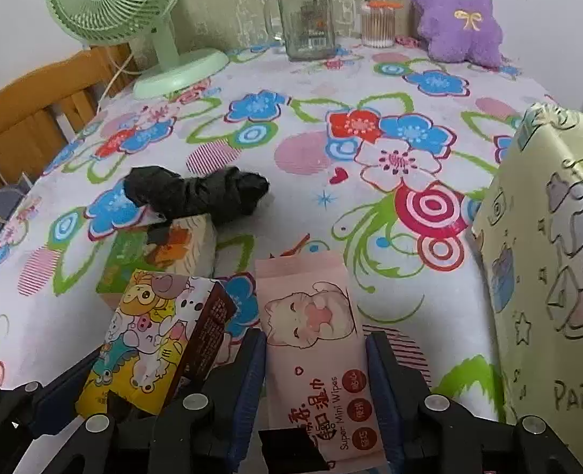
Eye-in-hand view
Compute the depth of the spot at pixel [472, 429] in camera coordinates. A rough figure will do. 6 cm.
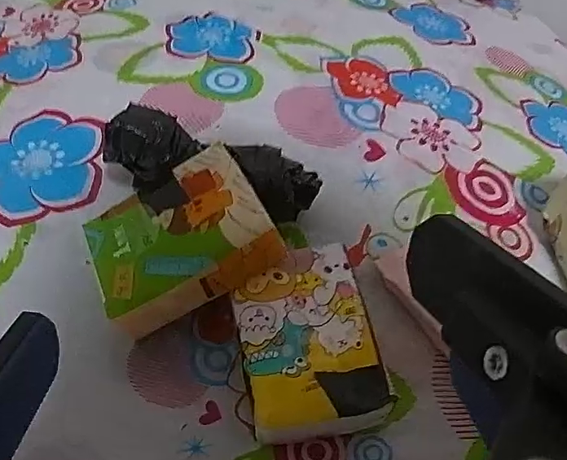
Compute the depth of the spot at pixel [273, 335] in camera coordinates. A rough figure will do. 18 cm.
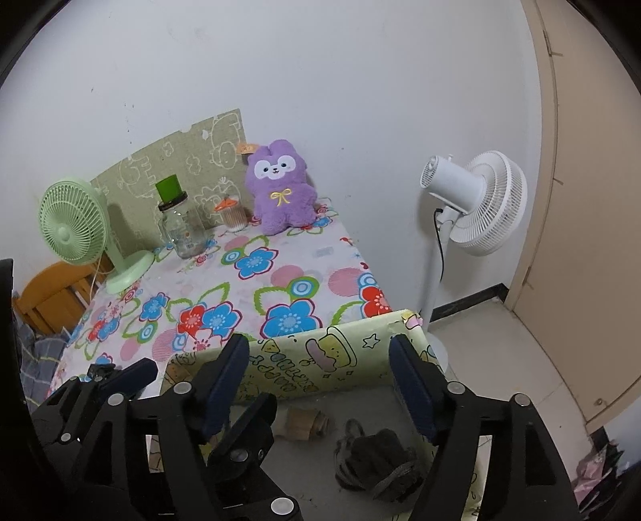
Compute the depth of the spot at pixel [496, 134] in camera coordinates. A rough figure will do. 56 cm.
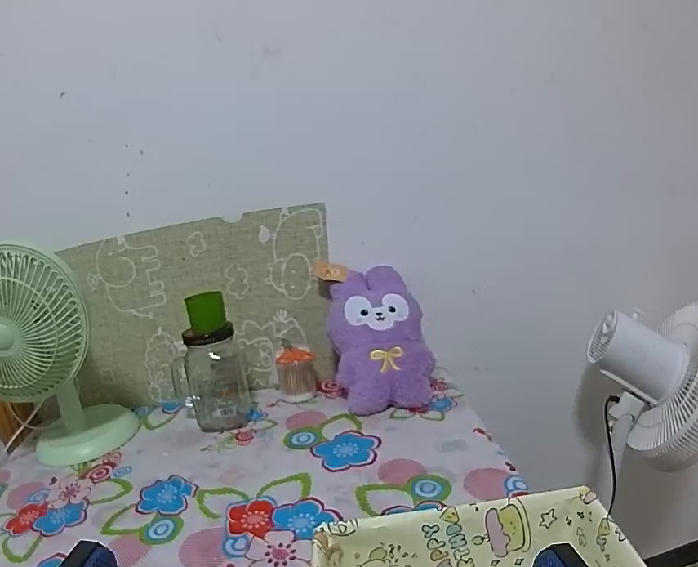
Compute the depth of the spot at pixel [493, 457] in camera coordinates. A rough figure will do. 52 cm.
